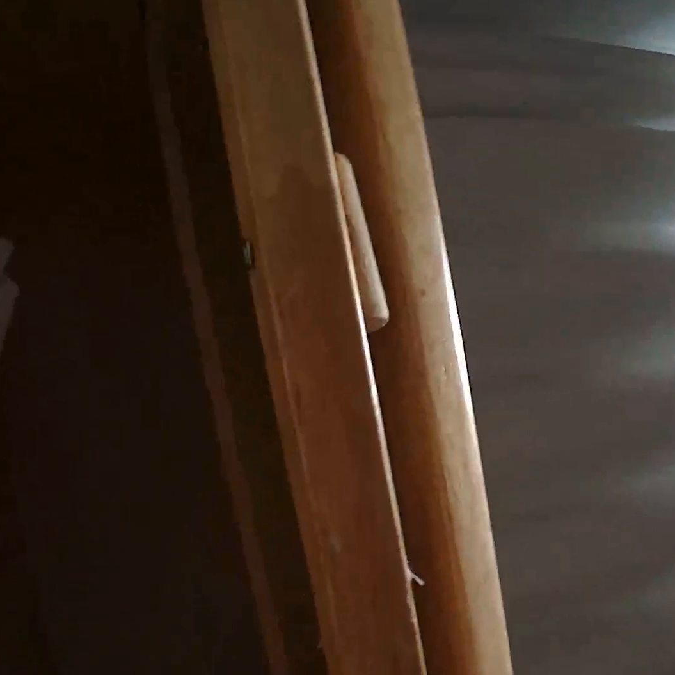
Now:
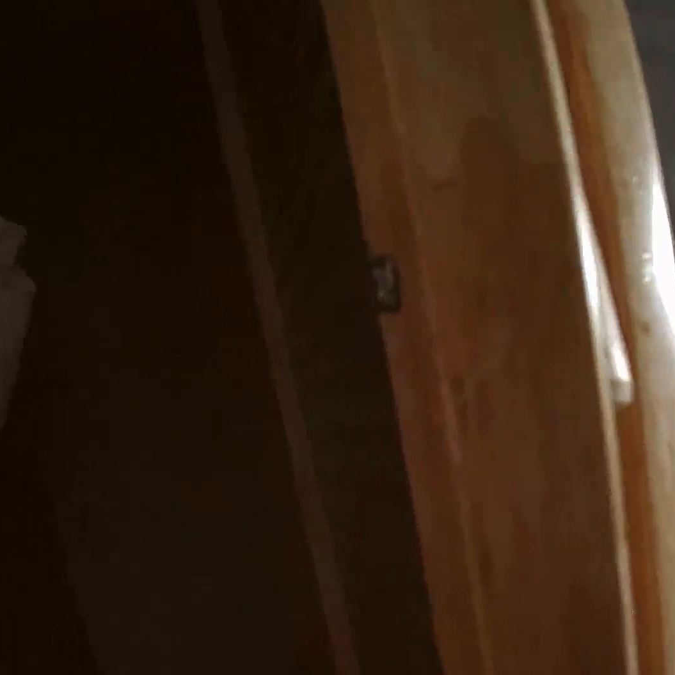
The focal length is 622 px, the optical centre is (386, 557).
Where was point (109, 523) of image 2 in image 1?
[63, 508]
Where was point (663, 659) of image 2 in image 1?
[449, 506]
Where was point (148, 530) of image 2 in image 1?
[98, 515]
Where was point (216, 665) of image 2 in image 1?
[157, 638]
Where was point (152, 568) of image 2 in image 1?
[100, 549]
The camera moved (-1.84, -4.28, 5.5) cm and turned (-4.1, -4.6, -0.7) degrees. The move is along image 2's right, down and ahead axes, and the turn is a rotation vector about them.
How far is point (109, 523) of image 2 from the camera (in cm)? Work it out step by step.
In image 1: (63, 508)
Lens distortion: too large to triangulate
Estimated depth ≈ 34.4 cm
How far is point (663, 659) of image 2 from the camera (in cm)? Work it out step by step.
In image 1: (449, 506)
Lens distortion: small
With the camera's turn undone = (449, 506) rotated by (4.1, 4.6, 0.7) degrees = (502, 461)
Parallax in y = 461 − 659 = -198 px
Pixels from centre = 461 − 557 = -96 px
Depth = (focal length × move down − pixels from centre × move ahead) / parallax = (622 × (-4.28) − (-96) × 5.5) / (-198) = (-2662.16 − (-528)) / (-198) = -2134.16 / (-198) = 10.8 cm
